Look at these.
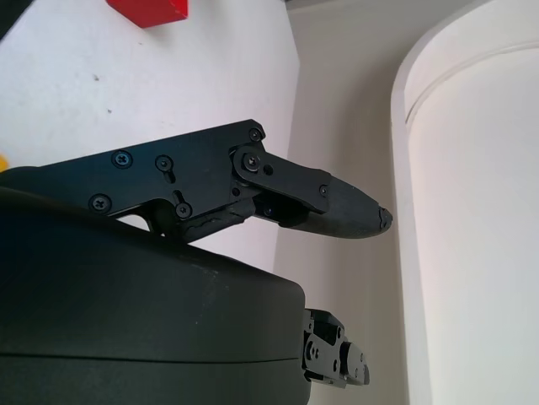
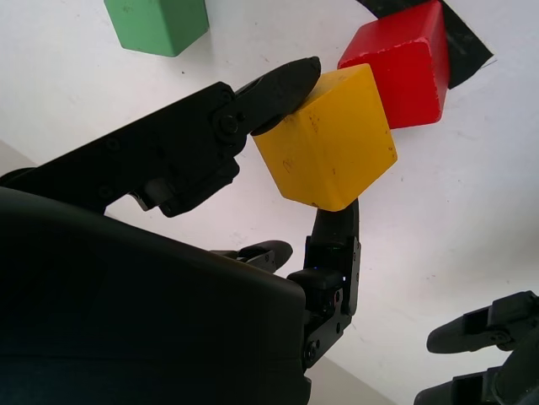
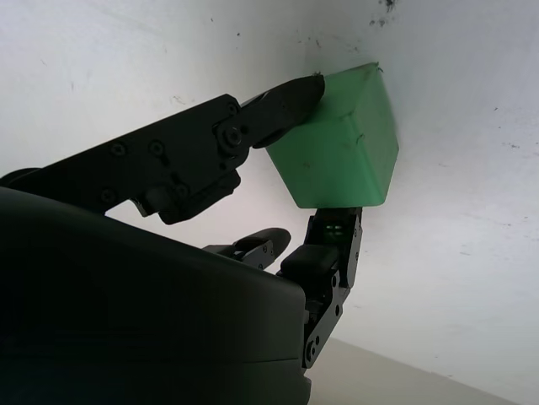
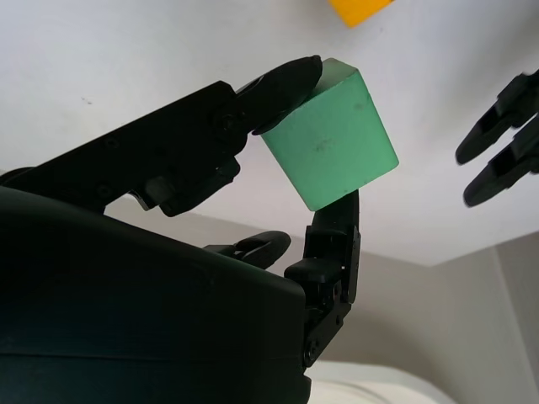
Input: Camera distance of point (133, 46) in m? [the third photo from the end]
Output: Its depth is about 0.229 m.
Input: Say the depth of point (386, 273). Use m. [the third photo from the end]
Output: It's about 0.393 m away.
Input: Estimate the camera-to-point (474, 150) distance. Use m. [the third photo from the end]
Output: 0.235 m.
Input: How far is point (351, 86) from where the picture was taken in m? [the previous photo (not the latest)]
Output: 0.134 m or so.
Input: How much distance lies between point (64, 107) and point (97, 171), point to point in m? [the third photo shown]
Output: It's about 0.266 m.
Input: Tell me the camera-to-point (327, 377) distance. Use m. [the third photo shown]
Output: The depth is 0.604 m.
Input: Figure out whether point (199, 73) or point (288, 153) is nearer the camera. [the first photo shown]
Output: point (199, 73)
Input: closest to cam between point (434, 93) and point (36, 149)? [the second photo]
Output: It looks like point (434, 93) is nearer.
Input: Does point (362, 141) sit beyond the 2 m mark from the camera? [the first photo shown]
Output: No.
